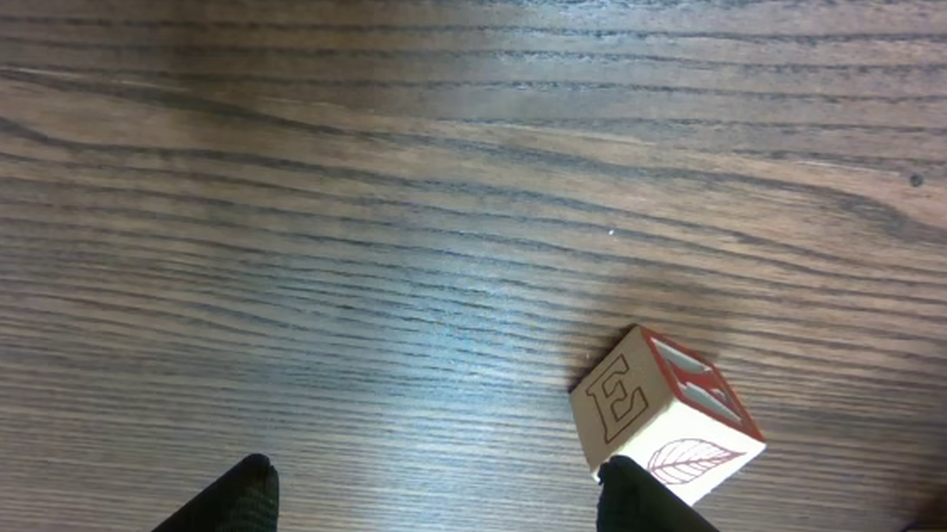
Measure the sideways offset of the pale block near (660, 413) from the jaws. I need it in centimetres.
right 5.3
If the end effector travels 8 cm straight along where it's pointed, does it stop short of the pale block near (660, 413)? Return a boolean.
False
